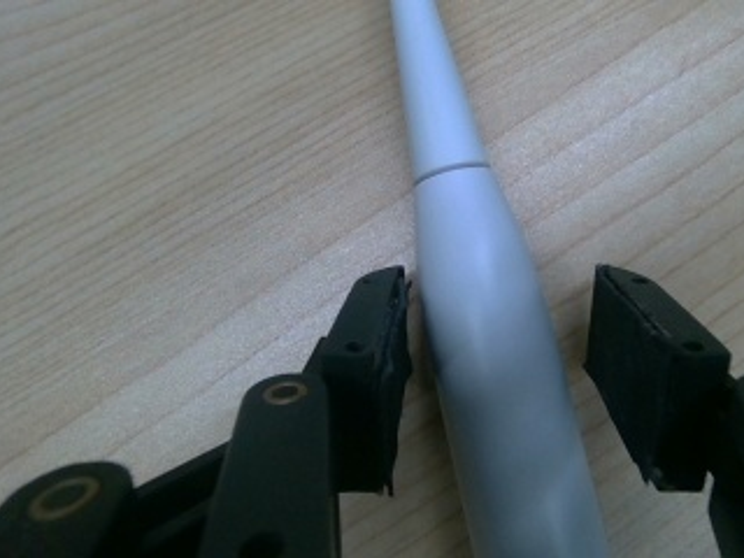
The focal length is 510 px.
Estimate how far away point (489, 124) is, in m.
0.115
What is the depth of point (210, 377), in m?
0.112
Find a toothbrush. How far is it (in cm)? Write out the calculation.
Pixel: (512, 431)
Endpoints: (422, 294), (534, 269)
Span in pixels = √((534 − 422)² + (294 − 269)²) = 115 px
Actual span ≈ 1.9 cm
Depth = focal length × actual span ÷ span in pixels = 510 × 1.9 ÷ 115 = 8.4 cm
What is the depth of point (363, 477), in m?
0.073
